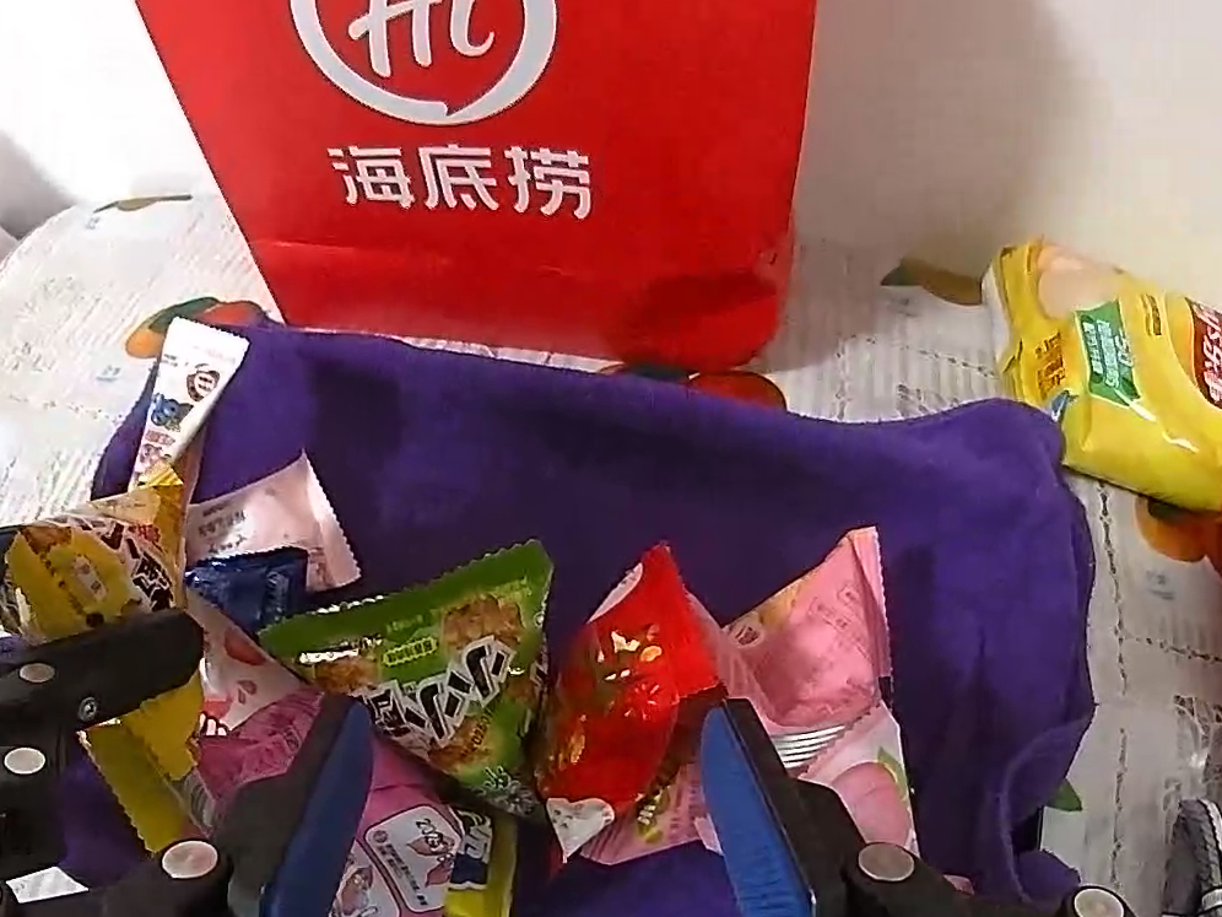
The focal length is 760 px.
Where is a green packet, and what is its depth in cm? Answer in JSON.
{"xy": [444, 663], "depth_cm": 17.2}
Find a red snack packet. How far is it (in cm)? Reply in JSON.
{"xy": [634, 685], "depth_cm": 16.3}
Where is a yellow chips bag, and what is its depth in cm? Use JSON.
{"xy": [1152, 387], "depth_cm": 22.0}
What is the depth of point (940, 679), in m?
0.22
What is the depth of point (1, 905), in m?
0.06
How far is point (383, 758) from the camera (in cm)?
17.3
